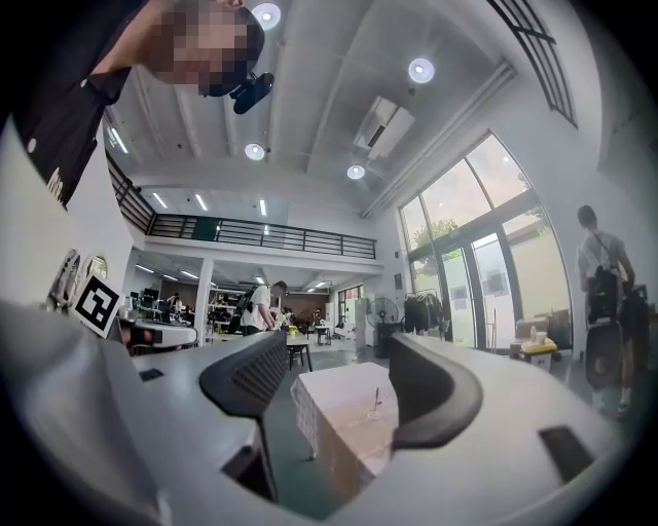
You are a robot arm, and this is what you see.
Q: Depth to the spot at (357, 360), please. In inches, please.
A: 134 in
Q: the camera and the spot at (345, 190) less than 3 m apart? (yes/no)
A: no
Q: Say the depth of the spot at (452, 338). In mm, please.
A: 2837 mm
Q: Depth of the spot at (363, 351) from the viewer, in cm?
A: 410 cm
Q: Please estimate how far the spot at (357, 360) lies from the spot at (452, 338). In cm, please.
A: 235 cm
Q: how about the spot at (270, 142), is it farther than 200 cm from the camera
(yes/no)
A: yes
